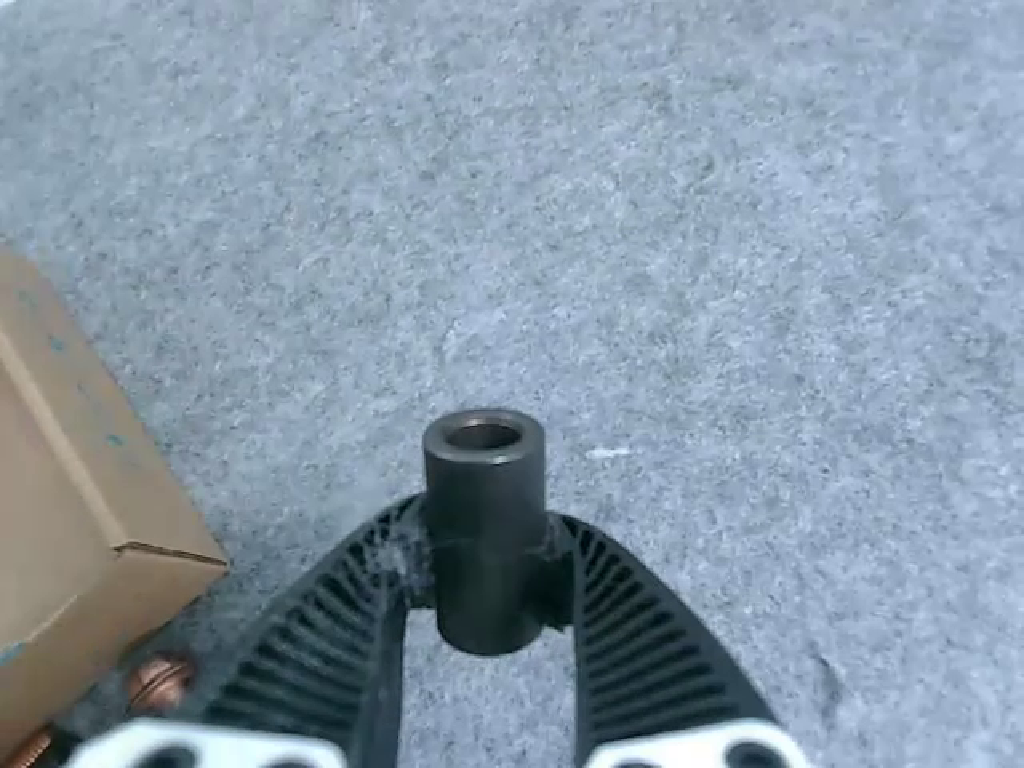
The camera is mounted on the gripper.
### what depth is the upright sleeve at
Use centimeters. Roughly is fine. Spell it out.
eleven centimetres

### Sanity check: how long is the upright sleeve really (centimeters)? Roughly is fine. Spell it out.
four centimetres

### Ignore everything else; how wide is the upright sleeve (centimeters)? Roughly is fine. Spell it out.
two centimetres

